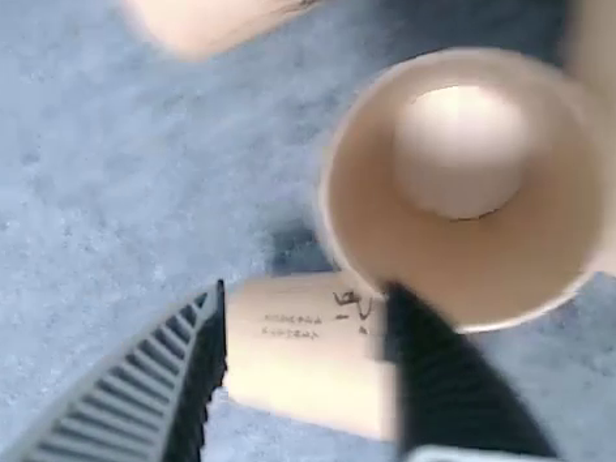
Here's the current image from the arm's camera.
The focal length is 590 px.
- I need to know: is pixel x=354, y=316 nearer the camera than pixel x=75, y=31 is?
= Yep.
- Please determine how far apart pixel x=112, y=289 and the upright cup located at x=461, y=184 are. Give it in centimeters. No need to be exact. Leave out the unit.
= 15
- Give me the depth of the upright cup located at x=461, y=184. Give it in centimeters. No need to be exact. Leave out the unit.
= 21
